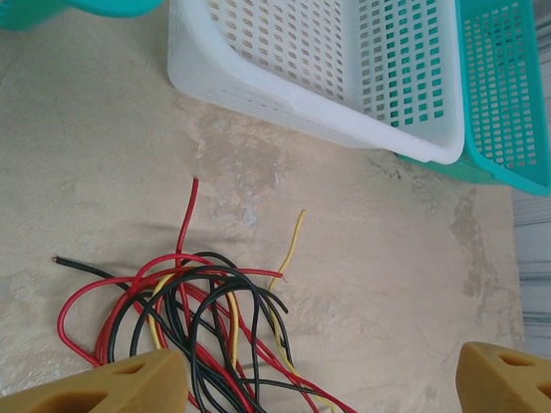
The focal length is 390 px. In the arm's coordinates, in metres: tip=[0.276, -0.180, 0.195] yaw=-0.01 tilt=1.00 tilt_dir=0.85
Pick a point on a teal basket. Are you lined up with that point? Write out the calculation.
Teal basket: at (27, 4)
Where the gripper would land, going straight down: (91, 331)
Error right in the image ≈ -0.059 m
Error up in the image ≈ 0.143 m
Image right, in the arm's axes = (cos(yaw), sin(yaw)) = (cos(-0.01), sin(-0.01)) = (1.000, -0.010)
Image up, in the arm's axes = (-sin(yaw), cos(yaw)) = (0.010, 1.000)
Move = error right × image right + error up × image up = -0.059 × (1.000, -0.010) + 0.143 × (0.010, 1.000) = (-0.058, 0.144) m
Target = tip + move = (0.276, -0.180) + (-0.058, 0.144) = (0.218, -0.036) m
Distance to move = √((-0.058)² + 0.144²) = 0.155 m
Lined up (within 0.02 m)? 0.155 ≥ 0.02, so no
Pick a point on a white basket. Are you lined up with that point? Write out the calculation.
White basket: at (346, 64)
Where the gripper would land, going straight down: (91, 331)
Error right in the image ≈ 0.200 m
Error up in the image ≈ 0.263 m
Image right, in the arm's axes = (cos(yaw), sin(yaw)) = (cos(-0.01), sin(-0.01)) = (1.000, -0.010)
Image up, in the arm's axes = (-sin(yaw), cos(yaw)) = (0.010, 1.000)
Move = error right × image right + error up × image up = 0.200 × (1.000, -0.010) + 0.263 × (0.010, 1.000) = (0.203, 0.261) m
Target = tip + move = (0.276, -0.180) + (0.203, 0.261) = (0.479, 0.081) m
Distance to move = √(0.203² + 0.261²) = 0.331 m
Lined up (within 0.02 m)? 0.331 ≥ 0.02, so no
